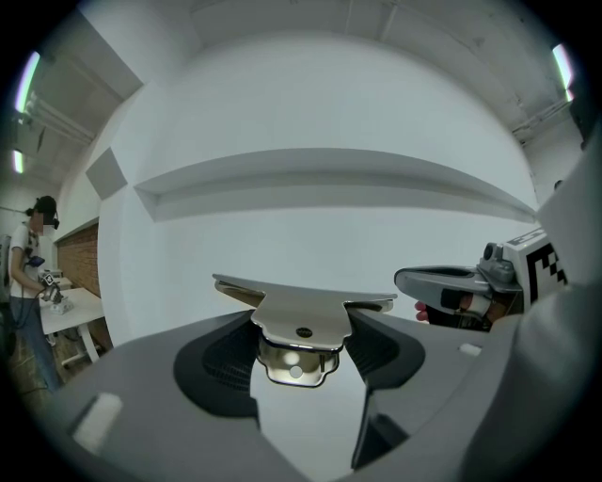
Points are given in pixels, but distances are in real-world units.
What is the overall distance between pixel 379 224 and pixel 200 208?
2.556ft

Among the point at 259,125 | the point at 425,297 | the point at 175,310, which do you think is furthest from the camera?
the point at 175,310

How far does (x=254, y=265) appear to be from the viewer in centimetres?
54.5

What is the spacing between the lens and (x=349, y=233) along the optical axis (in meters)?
0.545

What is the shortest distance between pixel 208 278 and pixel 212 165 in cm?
45.8

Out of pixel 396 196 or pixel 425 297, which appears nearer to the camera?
pixel 425 297

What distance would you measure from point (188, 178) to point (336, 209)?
0.630 meters

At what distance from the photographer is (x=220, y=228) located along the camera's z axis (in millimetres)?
550

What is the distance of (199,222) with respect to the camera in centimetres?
55.1

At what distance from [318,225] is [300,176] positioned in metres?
0.215

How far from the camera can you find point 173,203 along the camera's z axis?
0.553 m

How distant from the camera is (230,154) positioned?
0.392 meters

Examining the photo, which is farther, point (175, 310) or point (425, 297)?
point (175, 310)

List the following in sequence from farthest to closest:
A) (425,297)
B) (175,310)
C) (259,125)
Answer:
(175,310)
(259,125)
(425,297)

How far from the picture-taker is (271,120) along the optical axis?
0.398 meters

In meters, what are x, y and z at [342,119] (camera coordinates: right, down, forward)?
(0.146, -0.423, 0.395)

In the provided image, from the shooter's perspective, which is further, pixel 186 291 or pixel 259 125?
pixel 186 291

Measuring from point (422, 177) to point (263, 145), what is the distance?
2.314 feet

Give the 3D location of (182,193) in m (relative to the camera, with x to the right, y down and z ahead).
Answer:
(-0.572, -0.228, 0.554)

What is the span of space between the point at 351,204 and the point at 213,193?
596 mm

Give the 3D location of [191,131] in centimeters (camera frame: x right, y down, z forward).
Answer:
(-44.4, -44.3, 40.4)

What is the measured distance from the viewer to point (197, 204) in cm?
55.3

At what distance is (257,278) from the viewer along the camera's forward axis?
1.784ft
